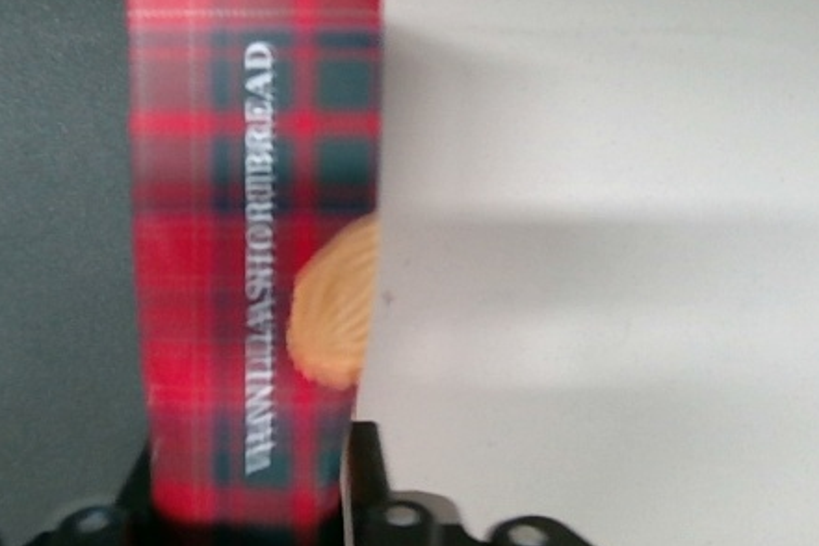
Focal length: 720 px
claw tip to the slim dark-red checked cookie box at pixel (x=253, y=231) distance = 7.2 cm
